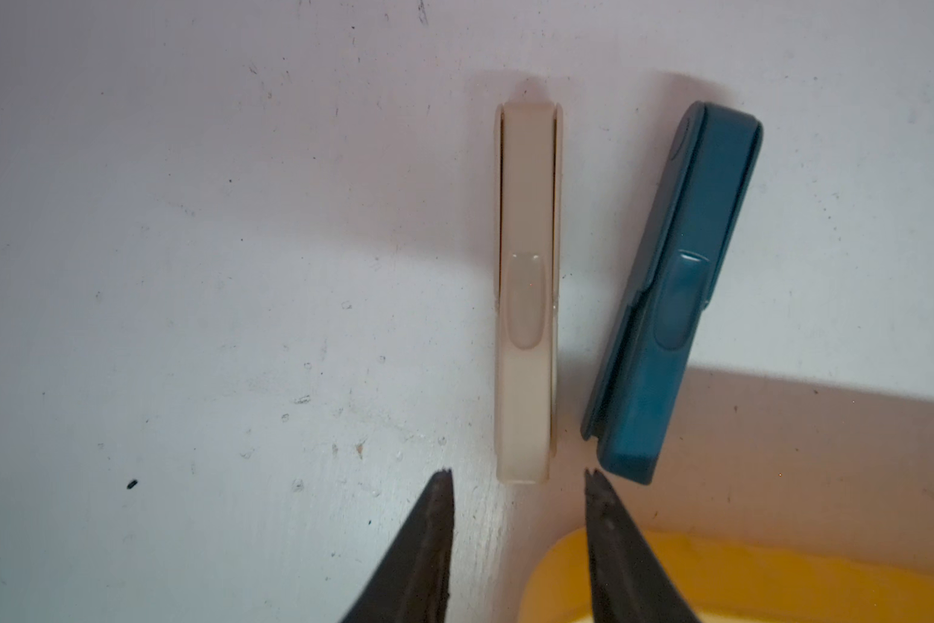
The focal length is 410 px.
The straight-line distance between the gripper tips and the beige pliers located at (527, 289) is 7.4 centimeters.
